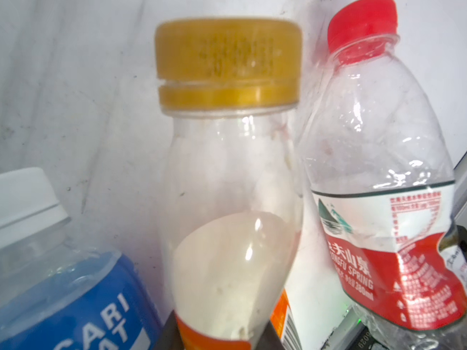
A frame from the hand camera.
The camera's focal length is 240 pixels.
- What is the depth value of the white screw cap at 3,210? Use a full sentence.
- In camera coordinates, the white screw cap at 3,210 has a depth of 7.6 centimeters.
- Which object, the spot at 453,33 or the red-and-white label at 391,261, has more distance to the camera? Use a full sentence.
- Measured from the camera, the farther of the spot at 453,33 and the red-and-white label at 391,261 is the spot at 453,33.
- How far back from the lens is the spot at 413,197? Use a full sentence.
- Seen from the camera, the spot at 413,197 lies at a depth of 11.3 centimeters.
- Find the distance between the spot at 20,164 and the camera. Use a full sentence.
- The distance between the lens and the spot at 20,164 is 10.9 centimeters.
